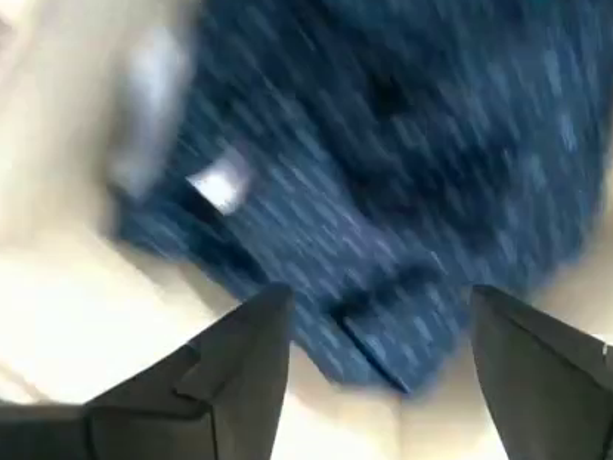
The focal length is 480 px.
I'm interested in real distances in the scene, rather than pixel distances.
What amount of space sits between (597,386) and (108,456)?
55mm

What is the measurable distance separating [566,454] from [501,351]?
21 mm

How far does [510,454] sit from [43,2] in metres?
0.204

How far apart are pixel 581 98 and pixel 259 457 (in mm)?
256

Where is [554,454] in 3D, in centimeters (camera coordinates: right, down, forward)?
(3.7, 3.3, 6.8)

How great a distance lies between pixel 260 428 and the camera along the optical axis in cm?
6.9

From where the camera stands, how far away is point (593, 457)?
0.059 meters

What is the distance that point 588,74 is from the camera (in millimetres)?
241

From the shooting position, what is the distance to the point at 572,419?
2.49 inches

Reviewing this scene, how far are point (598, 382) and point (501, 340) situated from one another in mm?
25

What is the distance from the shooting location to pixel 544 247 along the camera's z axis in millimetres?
277

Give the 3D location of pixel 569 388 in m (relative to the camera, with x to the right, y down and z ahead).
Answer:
(0.036, 0.022, 0.064)

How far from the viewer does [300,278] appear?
0.982ft

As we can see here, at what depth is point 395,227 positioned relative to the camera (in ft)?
0.925

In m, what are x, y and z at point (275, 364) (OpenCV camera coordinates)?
(-0.005, 0.021, 0.076)

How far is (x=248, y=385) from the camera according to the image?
0.207ft

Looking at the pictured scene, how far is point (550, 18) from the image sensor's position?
234mm
